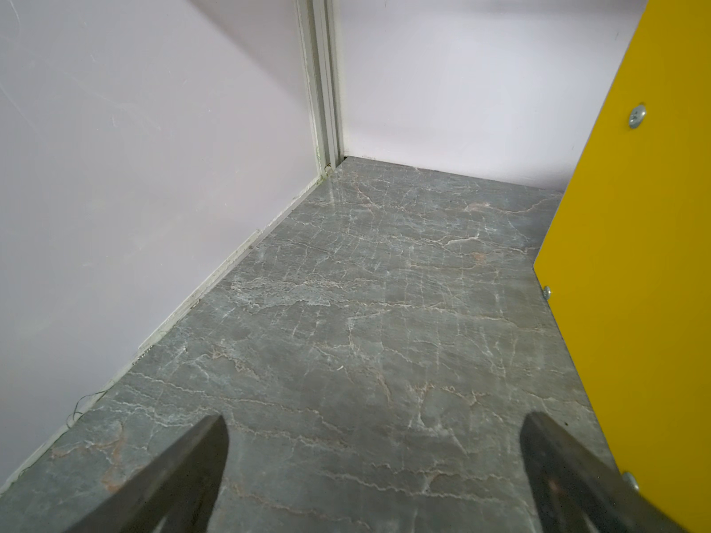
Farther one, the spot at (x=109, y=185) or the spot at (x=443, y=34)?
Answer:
The spot at (x=443, y=34)
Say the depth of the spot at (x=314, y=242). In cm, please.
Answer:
~32.3 cm
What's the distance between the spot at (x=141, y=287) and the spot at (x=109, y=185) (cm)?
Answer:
~8.1 cm
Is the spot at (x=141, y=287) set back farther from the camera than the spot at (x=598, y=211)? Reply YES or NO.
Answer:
YES
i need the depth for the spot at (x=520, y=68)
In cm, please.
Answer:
~34.2 cm
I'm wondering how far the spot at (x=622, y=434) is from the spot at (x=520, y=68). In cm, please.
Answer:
~35.9 cm
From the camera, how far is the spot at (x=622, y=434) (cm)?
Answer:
~16.0 cm
